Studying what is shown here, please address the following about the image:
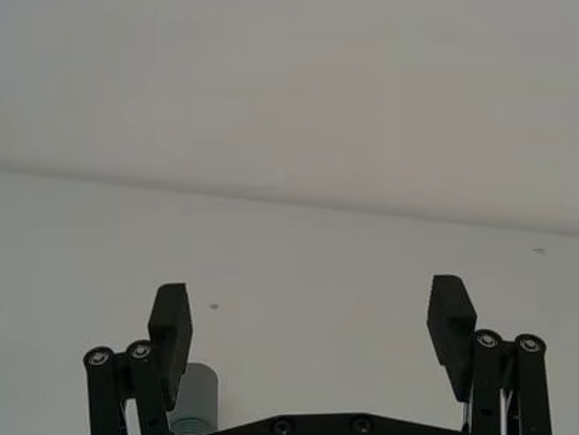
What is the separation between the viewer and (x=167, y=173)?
56.7 cm

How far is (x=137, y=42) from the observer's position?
1.632 ft

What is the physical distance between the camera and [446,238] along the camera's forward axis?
20.12 inches

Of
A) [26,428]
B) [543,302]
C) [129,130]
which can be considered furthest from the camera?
[129,130]

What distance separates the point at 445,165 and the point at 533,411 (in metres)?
0.41

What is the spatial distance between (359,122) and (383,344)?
21.0cm

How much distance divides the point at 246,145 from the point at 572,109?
289 mm

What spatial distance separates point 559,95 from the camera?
0.47 meters

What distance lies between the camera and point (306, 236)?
50.1 cm

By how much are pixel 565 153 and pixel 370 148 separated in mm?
172

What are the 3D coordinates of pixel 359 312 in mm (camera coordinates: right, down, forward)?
(52, 71, 418)

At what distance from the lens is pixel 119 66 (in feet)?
1.68

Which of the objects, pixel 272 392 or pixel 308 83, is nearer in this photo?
pixel 272 392

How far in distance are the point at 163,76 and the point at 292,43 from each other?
0.12m

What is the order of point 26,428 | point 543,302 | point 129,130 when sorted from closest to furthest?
point 26,428, point 543,302, point 129,130

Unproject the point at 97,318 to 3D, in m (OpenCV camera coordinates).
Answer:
(-0.137, 0.072, 0.400)

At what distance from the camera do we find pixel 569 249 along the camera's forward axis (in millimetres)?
504

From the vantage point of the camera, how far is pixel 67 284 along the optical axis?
1.412ft

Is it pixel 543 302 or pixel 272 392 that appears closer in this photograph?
pixel 272 392

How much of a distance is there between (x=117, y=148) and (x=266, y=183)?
0.15m

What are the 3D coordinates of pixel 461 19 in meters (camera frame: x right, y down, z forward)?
(0.137, -0.158, 0.450)

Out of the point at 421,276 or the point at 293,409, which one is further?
the point at 421,276

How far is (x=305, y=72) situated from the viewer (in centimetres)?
49.0
